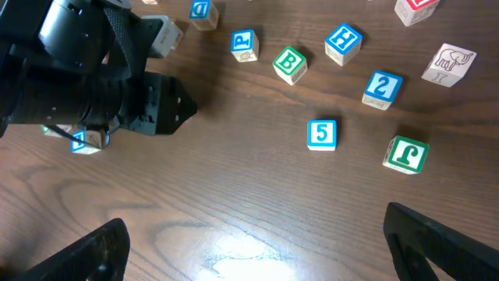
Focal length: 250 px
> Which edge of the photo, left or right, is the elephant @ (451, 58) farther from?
left
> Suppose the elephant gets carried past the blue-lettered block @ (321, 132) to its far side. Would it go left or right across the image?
left
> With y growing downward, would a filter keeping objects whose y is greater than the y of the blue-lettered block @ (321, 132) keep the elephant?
no
